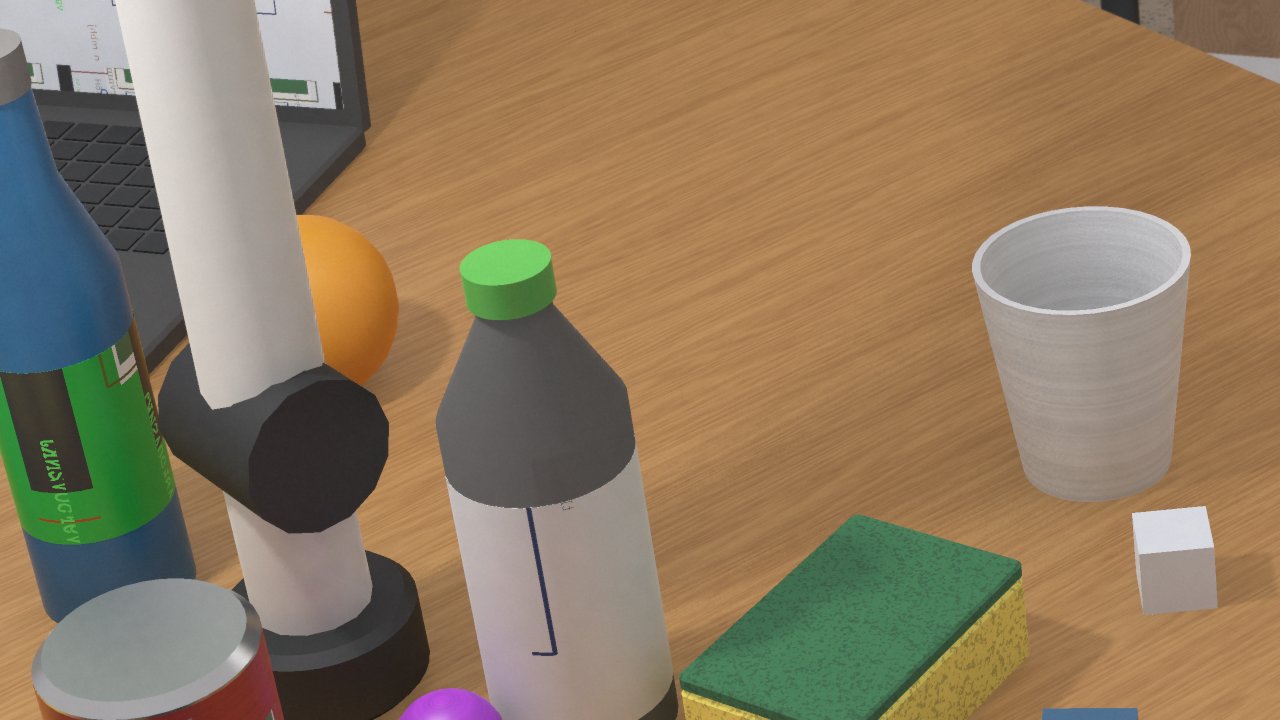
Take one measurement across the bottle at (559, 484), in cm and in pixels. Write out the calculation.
Physical size ≈ 6.4 cm
Opposite edges: (451, 503), (640, 471)
Size in the image = √((640 − 451)² + (503 − 471)²) = 192 px
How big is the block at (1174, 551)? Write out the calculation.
Physical size ≈ 3.7 cm
Opposite edges: (1170, 509), (1180, 611)
Size in the image = √((1180 − 1170)² + (611 − 509)²) = 102 px
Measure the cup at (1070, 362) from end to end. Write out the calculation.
Physical size ≈ 11.0 cm
Opposite edges: (1058, 497), (1086, 206)
Size in the image = √((1086 − 1058)² + (497 − 206)²) = 292 px
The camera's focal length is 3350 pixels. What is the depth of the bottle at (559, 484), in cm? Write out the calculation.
Depth = focal length × physical size / size in the image = 3350 × 6.4 / 192 = 111.7 cm
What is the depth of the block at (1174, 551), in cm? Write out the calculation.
Depth = focal length × physical size / size in the image = 3350 × 3.7 / 102 = 121.5 cm
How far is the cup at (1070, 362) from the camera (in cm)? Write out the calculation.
Depth = focal length × physical size / size in the image = 3350 × 11.0 / 292 = 126.2 cm
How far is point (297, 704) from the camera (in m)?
1.18
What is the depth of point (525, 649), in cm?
112.6
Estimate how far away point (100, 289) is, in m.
1.21
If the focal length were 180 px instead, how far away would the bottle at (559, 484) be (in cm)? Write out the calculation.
Depth = focal length × physical size / size in the image = 180 × 6.4 / 192 = 6.0 cm
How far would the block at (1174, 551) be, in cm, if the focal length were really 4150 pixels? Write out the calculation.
Depth = focal length × physical size / size in the image = 4150 × 3.7 / 102 = 150.5 cm
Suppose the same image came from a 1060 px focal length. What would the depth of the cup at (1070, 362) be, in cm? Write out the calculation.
Depth = focal length × physical size / size in the image = 1060 × 11.0 / 292 = 39.9 cm
